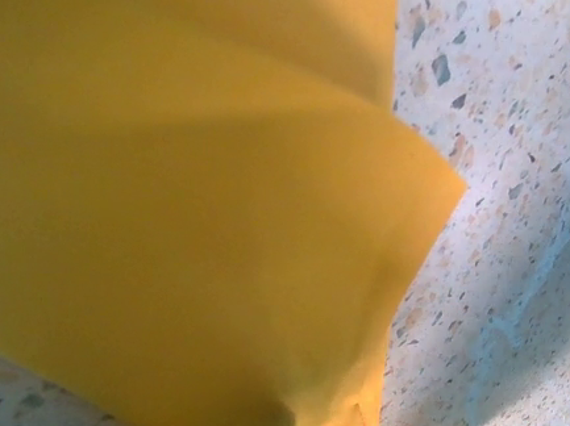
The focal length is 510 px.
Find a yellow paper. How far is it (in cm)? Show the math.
Position in the image: (157, 207)
Opposite edges: (59, 383), (217, 24)
Apparent size = √((217 - 59)² + (383 - 24)²) = 392 px
Actual size ≈ 4.2 cm
Depth = focal length · actual size / apparent size = 510 · 4.2 / 392 = 5.5 cm
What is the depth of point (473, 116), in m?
0.083
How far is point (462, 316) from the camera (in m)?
0.115
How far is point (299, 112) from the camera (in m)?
0.061
